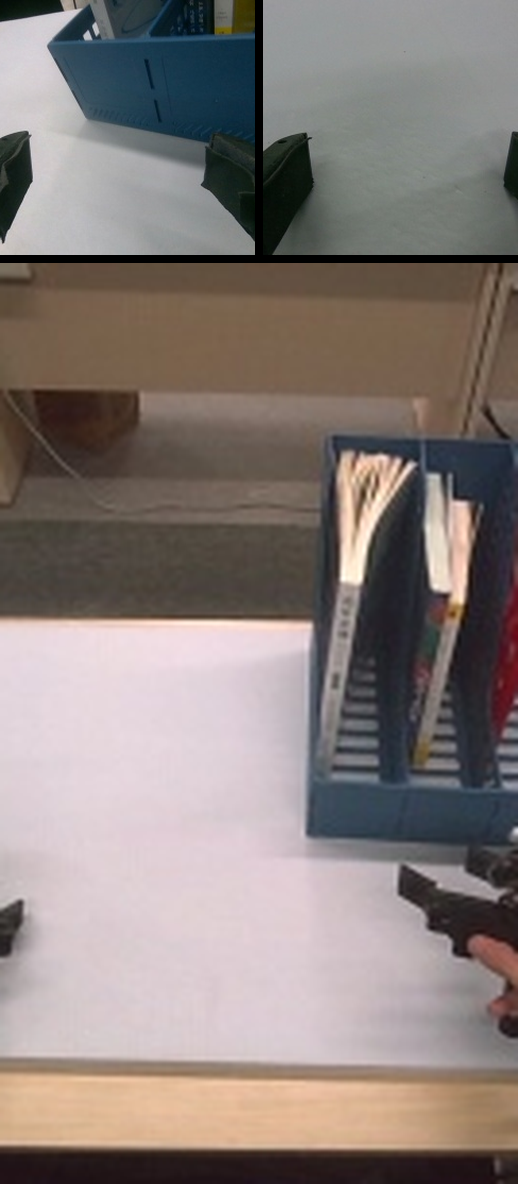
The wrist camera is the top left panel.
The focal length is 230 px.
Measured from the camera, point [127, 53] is 15.2 centimetres away.
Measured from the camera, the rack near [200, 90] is 15.3 centimetres away.
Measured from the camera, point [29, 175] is 8.9 centimetres away.
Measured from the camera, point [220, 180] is 9.0 centimetres away.
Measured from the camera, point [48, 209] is 18.4 centimetres away.
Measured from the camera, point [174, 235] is 15.3 centimetres away.
